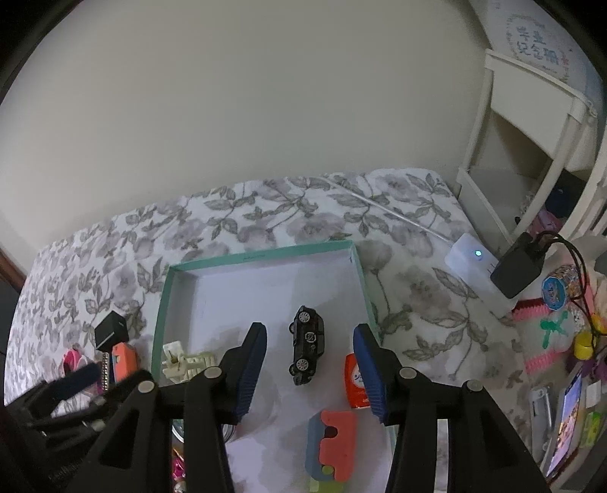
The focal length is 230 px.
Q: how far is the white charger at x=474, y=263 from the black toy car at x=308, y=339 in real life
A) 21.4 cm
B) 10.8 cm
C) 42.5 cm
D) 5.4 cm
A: A
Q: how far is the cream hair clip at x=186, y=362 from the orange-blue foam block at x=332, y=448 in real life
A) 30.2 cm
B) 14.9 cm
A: B
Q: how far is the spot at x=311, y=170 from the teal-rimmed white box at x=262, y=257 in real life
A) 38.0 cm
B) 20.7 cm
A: B
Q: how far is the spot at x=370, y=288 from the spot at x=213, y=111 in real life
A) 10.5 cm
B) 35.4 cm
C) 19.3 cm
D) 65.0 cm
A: B
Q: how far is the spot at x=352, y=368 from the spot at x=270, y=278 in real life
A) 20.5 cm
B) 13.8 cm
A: B
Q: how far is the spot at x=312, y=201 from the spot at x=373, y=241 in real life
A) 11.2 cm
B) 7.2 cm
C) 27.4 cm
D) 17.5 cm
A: A
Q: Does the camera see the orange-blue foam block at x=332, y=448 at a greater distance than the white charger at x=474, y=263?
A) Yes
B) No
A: B
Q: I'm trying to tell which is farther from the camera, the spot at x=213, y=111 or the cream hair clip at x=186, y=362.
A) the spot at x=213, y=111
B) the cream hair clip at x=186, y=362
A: A
